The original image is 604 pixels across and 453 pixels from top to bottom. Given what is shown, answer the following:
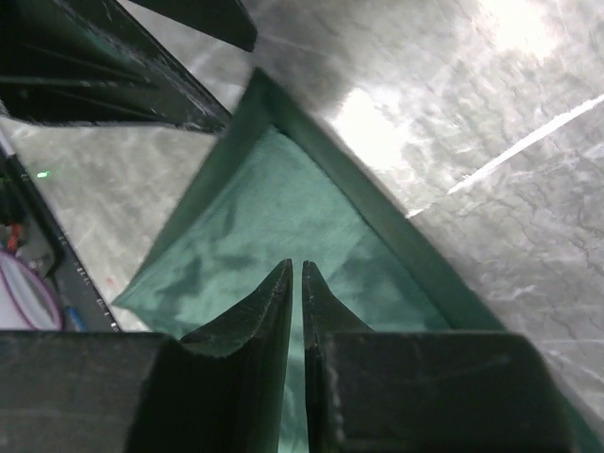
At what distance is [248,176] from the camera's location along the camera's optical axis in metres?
0.219

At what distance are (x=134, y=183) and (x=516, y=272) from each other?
0.263 metres

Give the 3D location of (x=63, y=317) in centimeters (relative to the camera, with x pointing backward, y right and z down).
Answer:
(-40.9, -27.4, 10.4)

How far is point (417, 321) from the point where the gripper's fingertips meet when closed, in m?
0.075

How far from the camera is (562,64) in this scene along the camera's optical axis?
0.133m

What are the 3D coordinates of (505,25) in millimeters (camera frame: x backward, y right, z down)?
(-138, 74, -75)

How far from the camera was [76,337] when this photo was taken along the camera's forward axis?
0.034 metres

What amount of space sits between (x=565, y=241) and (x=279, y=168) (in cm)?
13.9

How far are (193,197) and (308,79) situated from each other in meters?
0.112

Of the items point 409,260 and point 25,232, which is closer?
point 409,260

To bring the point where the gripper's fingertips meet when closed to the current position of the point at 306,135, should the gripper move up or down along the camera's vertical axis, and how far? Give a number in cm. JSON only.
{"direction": "up", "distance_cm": 6.5}

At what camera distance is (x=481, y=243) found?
0.537 feet

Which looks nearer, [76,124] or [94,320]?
[76,124]

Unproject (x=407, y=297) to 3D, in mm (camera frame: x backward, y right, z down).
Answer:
(-186, 49, 37)

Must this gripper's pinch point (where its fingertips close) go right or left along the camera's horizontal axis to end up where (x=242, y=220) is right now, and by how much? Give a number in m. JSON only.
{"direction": "left", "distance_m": 0.037}

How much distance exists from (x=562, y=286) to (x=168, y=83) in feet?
0.575

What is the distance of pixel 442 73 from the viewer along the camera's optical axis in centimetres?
15.4

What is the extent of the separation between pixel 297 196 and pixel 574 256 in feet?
0.428

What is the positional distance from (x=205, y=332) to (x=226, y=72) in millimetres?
174

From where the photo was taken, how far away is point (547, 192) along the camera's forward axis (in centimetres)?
14.6

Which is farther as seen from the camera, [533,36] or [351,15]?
[351,15]

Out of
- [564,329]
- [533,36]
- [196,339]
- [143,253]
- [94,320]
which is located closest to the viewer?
[196,339]

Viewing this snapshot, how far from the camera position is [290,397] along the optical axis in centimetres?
25.2

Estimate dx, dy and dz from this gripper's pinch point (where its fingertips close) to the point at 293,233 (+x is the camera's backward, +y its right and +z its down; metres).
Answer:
(-0.066, -0.004, -0.013)

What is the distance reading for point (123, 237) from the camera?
12.35 inches

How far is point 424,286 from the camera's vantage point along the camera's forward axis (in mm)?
179

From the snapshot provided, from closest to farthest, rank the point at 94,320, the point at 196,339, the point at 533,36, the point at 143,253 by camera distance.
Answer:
1. the point at 196,339
2. the point at 533,36
3. the point at 143,253
4. the point at 94,320
